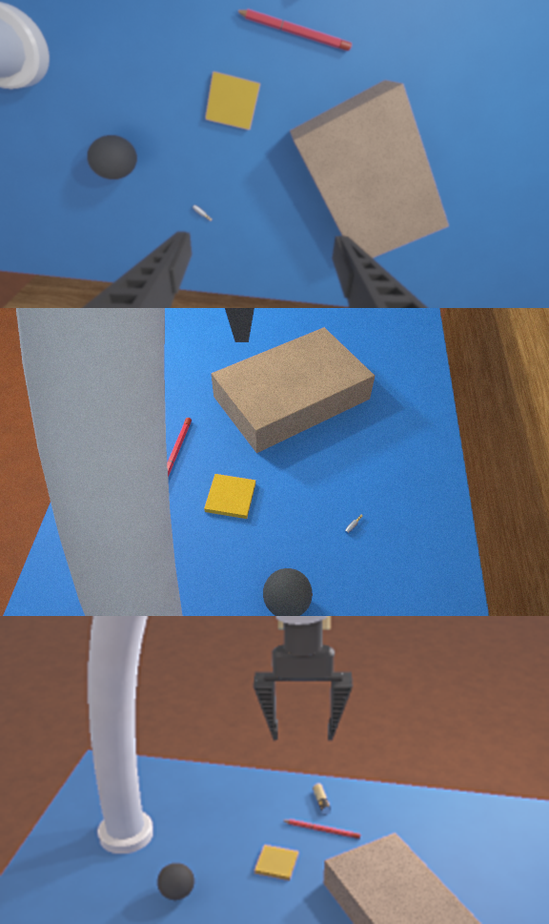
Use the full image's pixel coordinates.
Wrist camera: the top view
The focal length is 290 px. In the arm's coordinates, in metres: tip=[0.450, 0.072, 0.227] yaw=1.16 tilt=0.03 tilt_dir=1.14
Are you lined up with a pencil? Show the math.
Pencil: at (296, 29)
Spot straight below the gripper: (260, 121)
Gap right in the image ≈ 0.039 m
Gap up in the image ≈ 0.106 m
Image right, in the arm's axes = (cos(yaw), sin(yaw)) = (cos(1.16), sin(1.16)) = (0.399, 0.917)
Image up, in the arm's axes = (-sin(yaw), cos(yaw)) = (-0.917, 0.399)
Move = gap right * image right + gap up * image up = 0.039 * (0.399, 0.917) + 0.106 * (-0.917, 0.399) = (-0.082, 0.078) m
Target = tip + move = (0.450, 0.072) + (-0.082, 0.078) = (0.368, 0.150) m
Length of the move = sqrt((-0.082)^2 + 0.078^2) = 0.113 m
Lined up (within 0.02 m)? 0.113 >= 0.02, so no
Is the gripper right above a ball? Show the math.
Ball: at (111, 156)
Spot straight below the gripper: (260, 121)
Gap right in the image ≈ -0.176 m
Gap up in the image ≈ -0.034 m
Image right, in the arm's axes = (cos(yaw), sin(yaw)) = (cos(1.16), sin(1.16)) = (0.399, 0.917)
Image up, in the arm's axes = (-sin(yaw), cos(yaw)) = (-0.917, 0.399)
Move = gap right * image right + gap up * image up = -0.176 * (0.399, 0.917) + (-0.034) * (-0.917, 0.399) = (-0.039, -0.175) m
Target = tip + move = (0.450, 0.072) + (-0.039, -0.175) = (0.411, -0.103) m
Length of the move = sqrt((-0.039)^2 + (-0.175)^2) = 0.179 m
Lined up (within 0.02 m)? 0.179 >= 0.02, so no
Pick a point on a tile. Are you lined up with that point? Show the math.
Tile: at (232, 100)
Spot straight below the gripper: (260, 121)
Gap right in the image ≈ -0.035 m
Gap up in the image ≈ 0.027 m
Image right, in the arm's axes = (cos(yaw), sin(yaw)) = (cos(1.16), sin(1.16)) = (0.399, 0.917)
Image up, in the arm's axes = (-sin(yaw), cos(yaw)) = (-0.917, 0.399)
Move = gap right * image right + gap up * image up = -0.035 * (0.399, 0.917) + 0.027 * (-0.917, 0.399) = (-0.039, -0.021) m
Target = tip + move = (0.450, 0.072) + (-0.039, -0.021) = (0.411, 0.051) m
Length of the move = sqrt((-0.039)^2 + (-0.021)^2) = 0.044 m
Lined up (within 0.02 m)? 0.044 >= 0.02, so no
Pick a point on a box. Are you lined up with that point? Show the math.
Box: at (373, 169)
Spot straight below the gripper: (260, 121)
Gap right in the image ≈ 0.138 m
Gap up in the image ≈ -0.044 m
Image right, in the arm's axes = (cos(yaw), sin(yaw)) = (cos(1.16), sin(1.16)) = (0.399, 0.917)
Image up, in the arm's axes = (-sin(yaw), cos(yaw)) = (-0.917, 0.399)
Move = gap right * image right + gap up * image up = 0.138 * (0.399, 0.917) + (-0.044) * (-0.917, 0.399) = (0.095, 0.109) m
Target = tip + move = (0.450, 0.072) + (0.095, 0.109) = (0.545, 0.181) m
Length of the move = sqrt(0.095^2 + 0.109^2) = 0.145 m
Lined up (within 0.02 m)? 0.145 >= 0.02, so no
